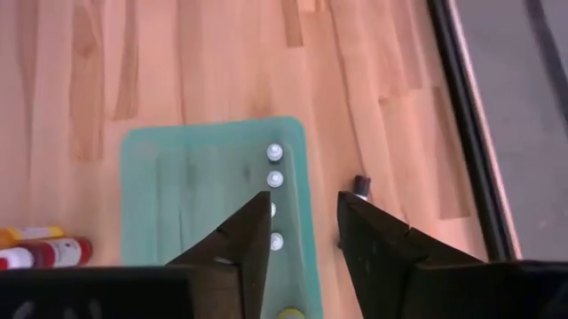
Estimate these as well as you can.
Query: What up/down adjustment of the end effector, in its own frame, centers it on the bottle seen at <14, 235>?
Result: down: 10.8 cm
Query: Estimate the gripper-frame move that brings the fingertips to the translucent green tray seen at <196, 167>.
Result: left: 11.6 cm, down: 8.1 cm, forward: 23.0 cm
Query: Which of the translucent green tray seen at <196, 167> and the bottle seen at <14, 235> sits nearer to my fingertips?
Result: translucent green tray
